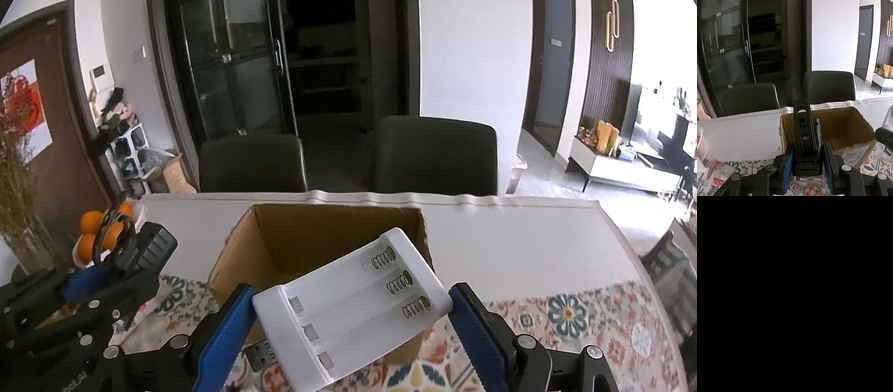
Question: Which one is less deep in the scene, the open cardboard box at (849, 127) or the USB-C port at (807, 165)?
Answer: That's the USB-C port.

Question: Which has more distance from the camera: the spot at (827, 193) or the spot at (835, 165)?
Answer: The spot at (827, 193) is farther.

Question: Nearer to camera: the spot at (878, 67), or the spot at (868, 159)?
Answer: The spot at (868, 159), I think.

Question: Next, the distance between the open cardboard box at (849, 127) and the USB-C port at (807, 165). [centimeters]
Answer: ~35.1 cm

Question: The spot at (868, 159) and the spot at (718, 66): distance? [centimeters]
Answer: I get 174.8 cm.

